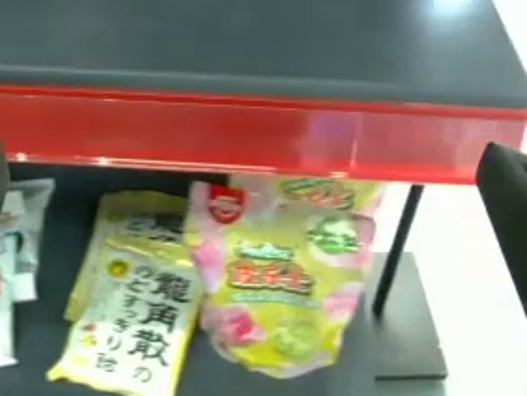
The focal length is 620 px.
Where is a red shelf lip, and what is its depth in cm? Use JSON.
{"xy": [156, 111], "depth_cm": 31.4}
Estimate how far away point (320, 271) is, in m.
0.566
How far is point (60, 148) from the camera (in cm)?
32.4
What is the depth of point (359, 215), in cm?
54.8
